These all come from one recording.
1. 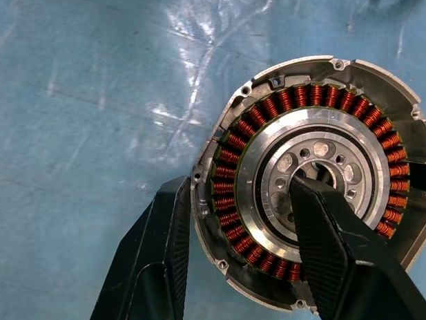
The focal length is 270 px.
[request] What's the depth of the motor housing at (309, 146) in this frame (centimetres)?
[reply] about 10.4 cm
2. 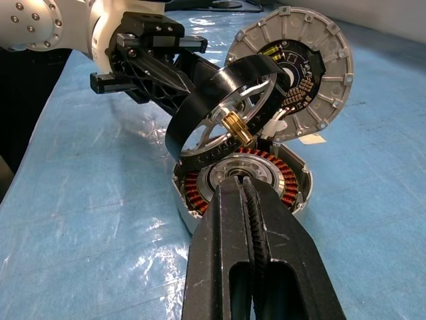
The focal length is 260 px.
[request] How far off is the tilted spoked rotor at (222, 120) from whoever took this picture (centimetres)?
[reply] about 14.9 cm
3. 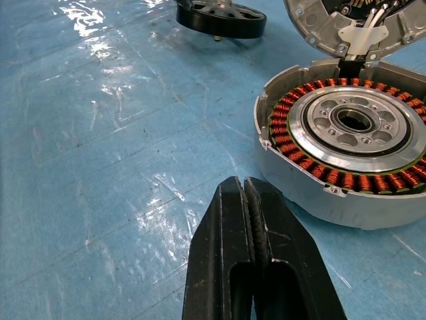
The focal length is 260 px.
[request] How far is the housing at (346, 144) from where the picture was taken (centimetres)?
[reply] about 12.4 cm
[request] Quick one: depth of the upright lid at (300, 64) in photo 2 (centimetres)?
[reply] about 18.2 cm
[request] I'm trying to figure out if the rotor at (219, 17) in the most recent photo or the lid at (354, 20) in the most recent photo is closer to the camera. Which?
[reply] the lid
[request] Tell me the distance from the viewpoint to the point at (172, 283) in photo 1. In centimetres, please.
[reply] about 6.4 cm
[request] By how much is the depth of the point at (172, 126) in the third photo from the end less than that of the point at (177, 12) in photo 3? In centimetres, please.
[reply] 9.9 cm
